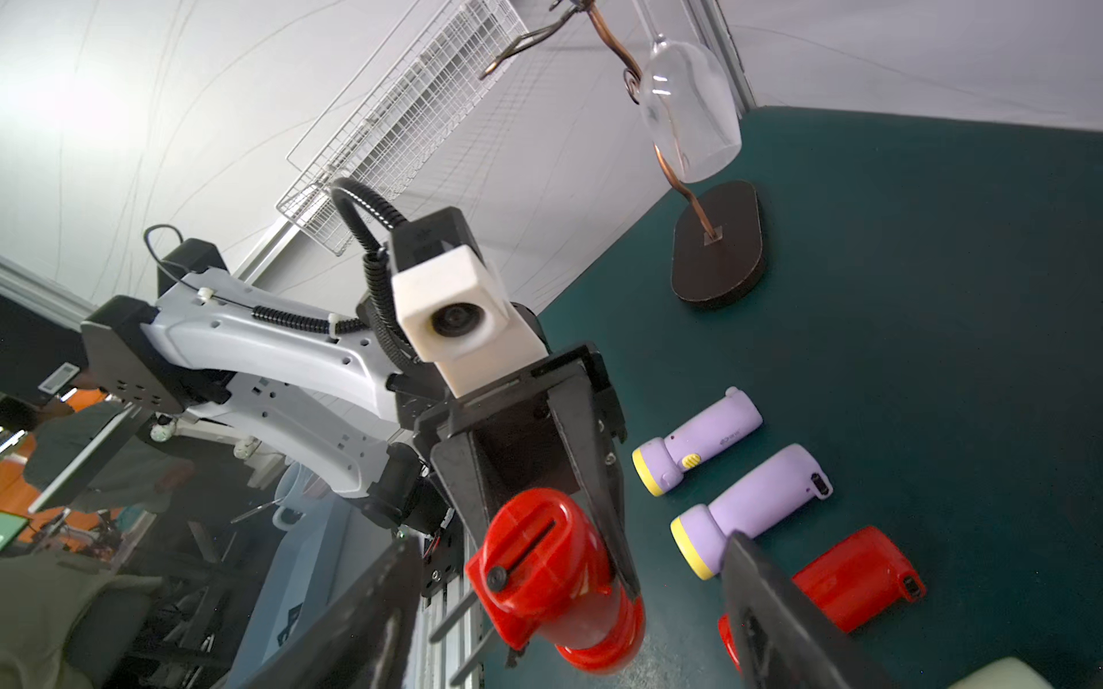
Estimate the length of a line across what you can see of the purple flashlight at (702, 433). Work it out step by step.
Actual span: about 11.0 cm
Edges: (641, 478), (750, 400)
Span in the image = sqrt((750 - 641)^2 + (478 - 400)^2) = 134 px
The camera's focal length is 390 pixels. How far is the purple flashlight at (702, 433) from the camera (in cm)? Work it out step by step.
Depth = focal length * actual span / span in the image = 390 * 11.0 / 134 = 32.0 cm
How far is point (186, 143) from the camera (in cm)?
57.0
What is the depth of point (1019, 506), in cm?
20.2
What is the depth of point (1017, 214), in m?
0.285
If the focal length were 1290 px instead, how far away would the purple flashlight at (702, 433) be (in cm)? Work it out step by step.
Depth = focal length * actual span / span in the image = 1290 * 11.0 / 134 = 105.9 cm
